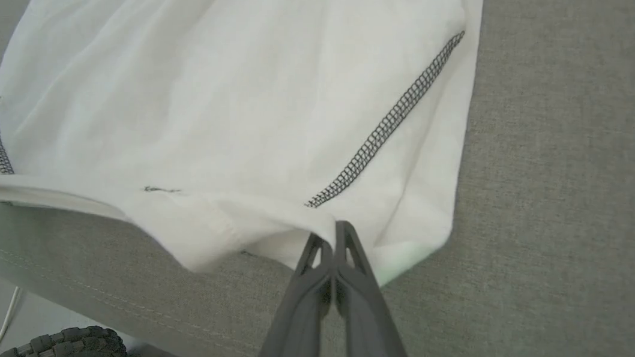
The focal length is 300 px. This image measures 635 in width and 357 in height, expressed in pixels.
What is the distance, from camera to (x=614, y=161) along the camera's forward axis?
13.3cm

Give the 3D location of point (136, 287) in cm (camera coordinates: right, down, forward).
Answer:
(-12.1, 7.3, 20.0)

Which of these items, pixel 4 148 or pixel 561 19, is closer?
pixel 561 19

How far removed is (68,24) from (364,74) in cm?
25.0

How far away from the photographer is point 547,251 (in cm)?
13.0

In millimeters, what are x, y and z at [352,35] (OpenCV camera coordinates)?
(20, -85, 178)

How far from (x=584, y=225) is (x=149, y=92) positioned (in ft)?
0.862

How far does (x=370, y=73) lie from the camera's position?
0.164 meters

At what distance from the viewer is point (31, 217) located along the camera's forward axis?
23.6 cm

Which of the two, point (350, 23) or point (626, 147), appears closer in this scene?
point (626, 147)

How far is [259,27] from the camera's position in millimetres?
197

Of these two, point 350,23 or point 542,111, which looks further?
point 350,23

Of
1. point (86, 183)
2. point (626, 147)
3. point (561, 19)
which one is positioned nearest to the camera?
point (626, 147)

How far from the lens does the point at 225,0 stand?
21.6 cm

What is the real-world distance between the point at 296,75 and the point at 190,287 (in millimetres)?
145

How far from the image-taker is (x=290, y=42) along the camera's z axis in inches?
7.44

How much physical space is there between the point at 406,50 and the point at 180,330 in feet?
0.689

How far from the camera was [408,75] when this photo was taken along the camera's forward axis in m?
0.157

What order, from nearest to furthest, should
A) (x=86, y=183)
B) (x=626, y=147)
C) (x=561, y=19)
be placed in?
(x=626, y=147)
(x=561, y=19)
(x=86, y=183)

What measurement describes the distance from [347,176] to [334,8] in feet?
0.363

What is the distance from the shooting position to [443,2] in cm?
16.3

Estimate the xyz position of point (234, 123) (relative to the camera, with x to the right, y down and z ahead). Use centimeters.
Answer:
(-4.9, -3.2, 18.1)

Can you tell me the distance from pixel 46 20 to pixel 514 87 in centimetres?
35.5
